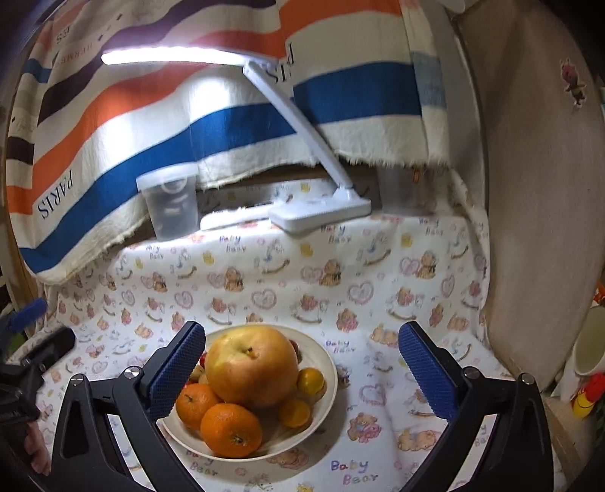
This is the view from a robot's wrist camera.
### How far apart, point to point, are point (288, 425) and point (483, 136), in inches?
16.7 in

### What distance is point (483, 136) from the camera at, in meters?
I'd estimate 0.224 m.

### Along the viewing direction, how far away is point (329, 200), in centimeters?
Around 30.7 cm.

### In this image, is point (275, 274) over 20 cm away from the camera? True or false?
true

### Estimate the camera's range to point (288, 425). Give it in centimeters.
Its depth is about 16.4 cm.

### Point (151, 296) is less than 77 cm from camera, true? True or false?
true

